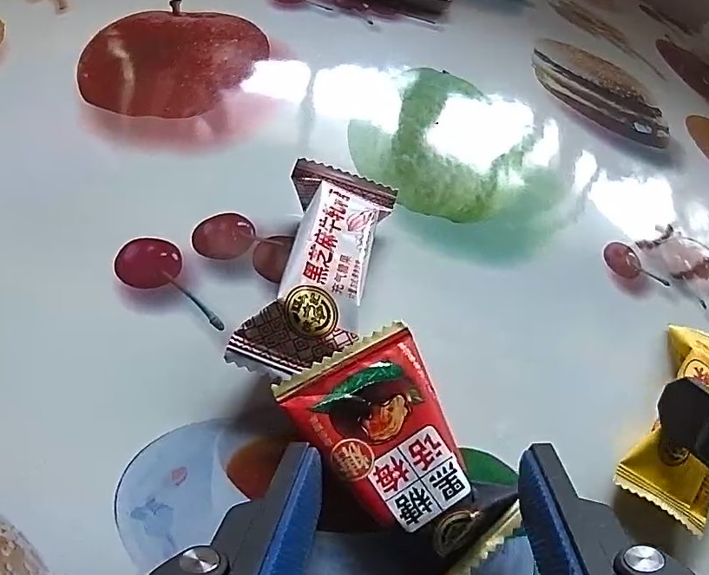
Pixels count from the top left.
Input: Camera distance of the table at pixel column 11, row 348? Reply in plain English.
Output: 12.9 centimeters or so.
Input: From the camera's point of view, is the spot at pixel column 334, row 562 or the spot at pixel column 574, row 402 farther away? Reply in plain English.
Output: I'd go with the spot at pixel column 574, row 402.
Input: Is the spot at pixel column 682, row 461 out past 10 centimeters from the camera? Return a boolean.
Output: True
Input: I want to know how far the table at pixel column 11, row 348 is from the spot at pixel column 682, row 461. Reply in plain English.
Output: Close to 20.6 centimeters.
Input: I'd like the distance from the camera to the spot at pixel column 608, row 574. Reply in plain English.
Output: It's about 6.7 centimeters away.
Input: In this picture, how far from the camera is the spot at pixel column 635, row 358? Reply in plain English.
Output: 17.2 centimeters.
